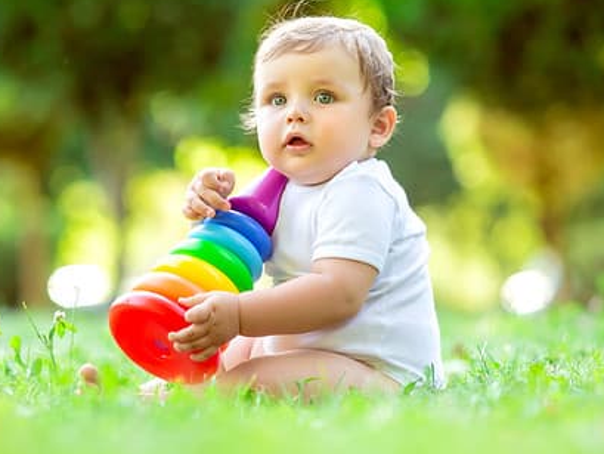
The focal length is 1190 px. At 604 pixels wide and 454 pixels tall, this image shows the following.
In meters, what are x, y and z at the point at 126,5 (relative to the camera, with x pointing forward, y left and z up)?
(11.40, 1.69, 2.13)

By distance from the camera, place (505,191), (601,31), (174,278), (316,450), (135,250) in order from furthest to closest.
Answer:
(135,250)
(505,191)
(601,31)
(174,278)
(316,450)

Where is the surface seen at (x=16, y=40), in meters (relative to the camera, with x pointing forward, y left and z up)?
(11.79, 2.84, 1.85)

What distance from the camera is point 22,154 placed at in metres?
18.9

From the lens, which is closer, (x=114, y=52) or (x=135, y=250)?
(x=114, y=52)

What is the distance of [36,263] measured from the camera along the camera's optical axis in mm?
18056

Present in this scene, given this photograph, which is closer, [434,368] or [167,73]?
[434,368]

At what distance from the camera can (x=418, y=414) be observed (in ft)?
8.99

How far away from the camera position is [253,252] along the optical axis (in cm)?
341

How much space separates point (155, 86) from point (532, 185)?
633 cm

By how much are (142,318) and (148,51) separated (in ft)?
29.8

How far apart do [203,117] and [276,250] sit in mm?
16263

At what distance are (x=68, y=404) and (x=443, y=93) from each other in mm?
19012

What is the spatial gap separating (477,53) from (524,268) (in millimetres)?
19388

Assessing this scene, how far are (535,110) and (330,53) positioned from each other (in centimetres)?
838

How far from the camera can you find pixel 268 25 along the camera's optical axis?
414 centimetres

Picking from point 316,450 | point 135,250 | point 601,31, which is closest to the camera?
point 316,450

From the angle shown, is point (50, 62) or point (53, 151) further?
point (53, 151)

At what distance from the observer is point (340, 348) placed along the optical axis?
341 centimetres

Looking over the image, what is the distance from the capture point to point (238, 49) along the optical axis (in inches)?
514

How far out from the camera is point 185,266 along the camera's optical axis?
10.8 ft

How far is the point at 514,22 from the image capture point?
10030 mm

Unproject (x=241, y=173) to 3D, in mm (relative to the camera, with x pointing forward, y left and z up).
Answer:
(28166, 1434, 1259)
